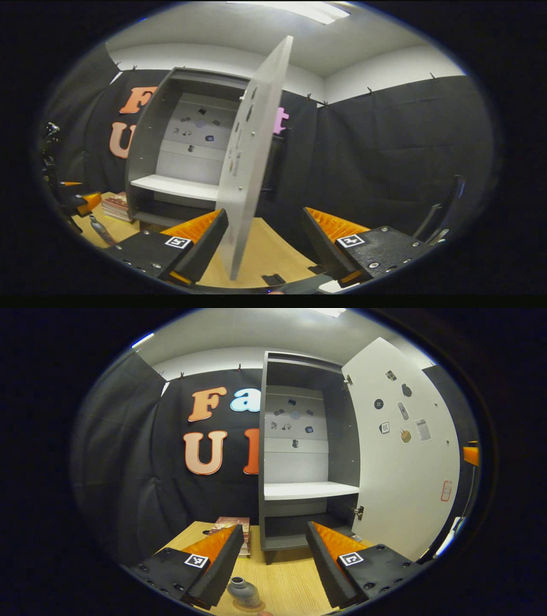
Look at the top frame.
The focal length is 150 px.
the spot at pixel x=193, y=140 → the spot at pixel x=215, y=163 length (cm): 20.0
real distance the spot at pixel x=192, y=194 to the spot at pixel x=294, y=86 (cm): 168.0
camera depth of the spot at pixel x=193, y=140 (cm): 73.4
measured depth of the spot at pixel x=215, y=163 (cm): 78.7
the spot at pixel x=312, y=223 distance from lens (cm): 11.2
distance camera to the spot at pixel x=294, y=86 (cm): 158.3
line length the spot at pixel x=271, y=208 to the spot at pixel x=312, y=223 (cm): 107.5
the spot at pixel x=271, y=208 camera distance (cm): 109.5
